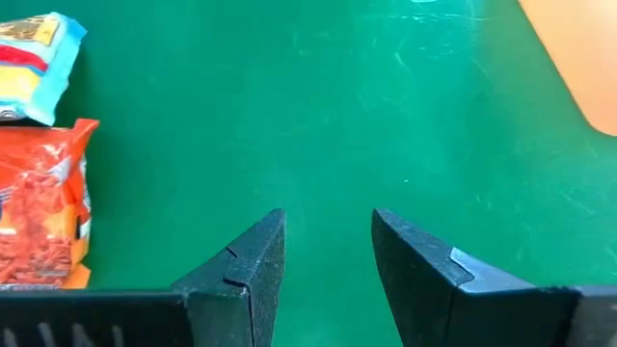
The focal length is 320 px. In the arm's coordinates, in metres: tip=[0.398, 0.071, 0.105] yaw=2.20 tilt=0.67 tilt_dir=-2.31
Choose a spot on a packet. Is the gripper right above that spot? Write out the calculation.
Packet: at (43, 189)
Where the gripper would land: (347, 247)
Error right in the image ~ -0.180 m
Error up in the image ~ 0.032 m
Image right, in the arm's axes = (cos(yaw), sin(yaw)) = (cos(2.20), sin(2.20)) = (-0.589, 0.808)
Image up, in the arm's axes = (-sin(yaw), cos(yaw)) = (-0.808, -0.589)
Move = error right * image right + error up * image up = -0.180 * (-0.589, 0.808) + 0.032 * (-0.808, -0.589) = (0.080, -0.164) m
Goal = tip + move = (0.398, 0.071) + (0.080, -0.164) = (0.478, -0.093) m
Distance to move = sqrt(0.080**2 + (-0.164)**2) = 0.182 m
Lined up (within 0.02 m)? 0.182 >= 0.02, so no
